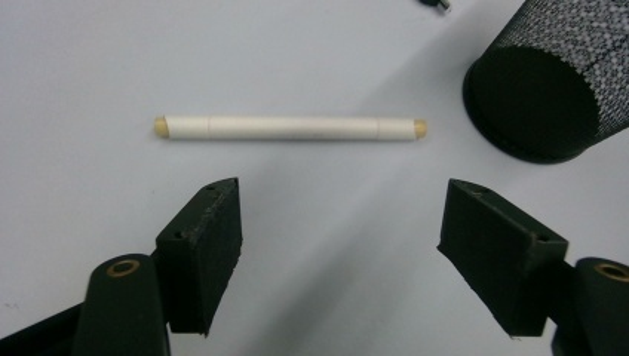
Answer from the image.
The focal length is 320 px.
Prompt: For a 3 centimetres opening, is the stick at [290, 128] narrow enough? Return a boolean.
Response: True

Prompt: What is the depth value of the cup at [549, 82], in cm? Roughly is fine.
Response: 16 centimetres

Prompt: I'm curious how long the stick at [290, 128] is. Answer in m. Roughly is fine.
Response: 0.15 metres

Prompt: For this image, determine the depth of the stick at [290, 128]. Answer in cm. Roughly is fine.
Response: 17 centimetres

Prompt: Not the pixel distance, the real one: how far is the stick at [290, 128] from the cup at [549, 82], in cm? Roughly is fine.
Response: 13 centimetres

